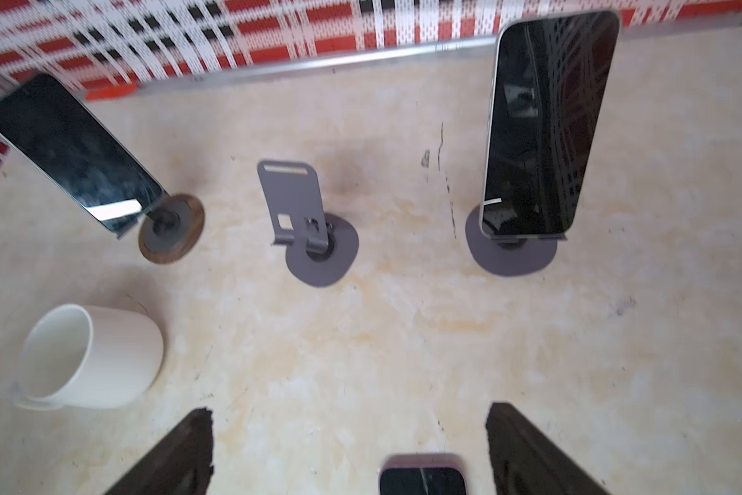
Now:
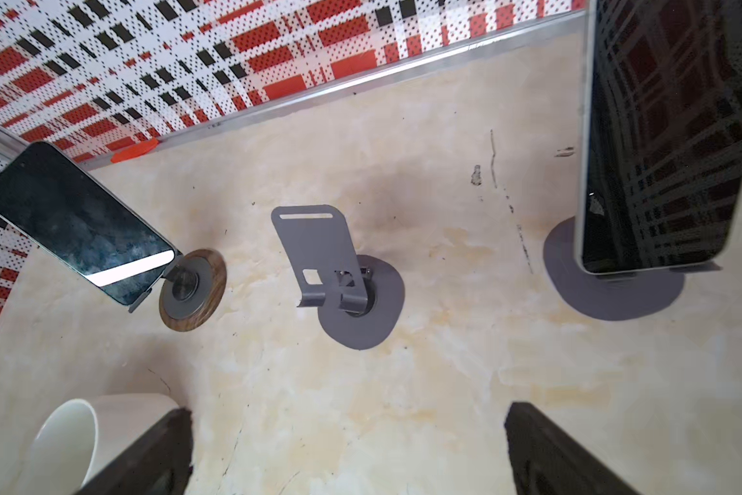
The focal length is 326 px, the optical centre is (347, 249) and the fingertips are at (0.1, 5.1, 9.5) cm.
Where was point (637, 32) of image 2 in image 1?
[531, 67]
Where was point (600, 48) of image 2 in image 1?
[505, 74]
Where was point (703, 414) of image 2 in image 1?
[549, 341]
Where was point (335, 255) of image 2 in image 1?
[306, 207]
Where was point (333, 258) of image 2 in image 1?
[304, 209]
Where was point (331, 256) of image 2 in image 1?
[303, 207]
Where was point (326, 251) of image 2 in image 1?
[299, 202]
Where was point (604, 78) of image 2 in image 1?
[508, 96]
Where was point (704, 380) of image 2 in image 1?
[555, 319]
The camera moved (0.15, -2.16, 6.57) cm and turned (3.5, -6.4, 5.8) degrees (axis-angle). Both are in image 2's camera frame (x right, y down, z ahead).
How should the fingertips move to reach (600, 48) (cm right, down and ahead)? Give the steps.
Same point in image 1: (505, 74)
Lens distortion: small
With the camera's turn undone = (505, 74) rotated by (-3.5, 6.4, -5.8) degrees = (528, 72)
Parallax in x = 528 - 600 = -72 px
Pixels from centre = 528 - 347 = 181 px
Depth = (focal length · move right - pixels from centre · move ahead) / parallax = (326 · 0.15 - 181 · 6.57) / (-72) = (48.9 - 1189.17) / (-72) = -1140.27 / (-72) = 15.8 cm
Right of the camera ≈ 12.4 cm
Down from the camera ≈ -9.1 cm
Offset = (right, down, depth) - fingertips = (12.4, -9.1, 15.8) - (0.1, 5.1, 9.5) = (12.3, -14.2, 6.3) cm
Would closing now pinch that exact spot? no
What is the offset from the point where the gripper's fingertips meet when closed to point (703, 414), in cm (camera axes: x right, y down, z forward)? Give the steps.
Same point in image 1: (549, 341)
Lens distortion: small
With the camera's turn undone = (549, 341) rotated by (-3.5, 6.4, -5.8) degrees = (618, 346)
Parallax in x = 618 - 703 = -85 px
Pixels from centre = 618 - 347 = 271 px
Depth = (focal length · move right - pixels from centre · move ahead) / parallax = (326 · 0.15 - 271 · 6.57) / (-85) = (48.9 - 1780.47) / (-85) = -1731.57 / (-85) = 20.4 cm
Right of the camera ≈ 22.4 cm
Down from the camera ≈ 9.7 cm
Offset = (right, down, depth) - fingertips = (22.4, 9.7, 20.4) - (0.1, 5.1, 9.5) = (22.3, 4.6, 10.9) cm
Would closing now pinch that exact spot? no
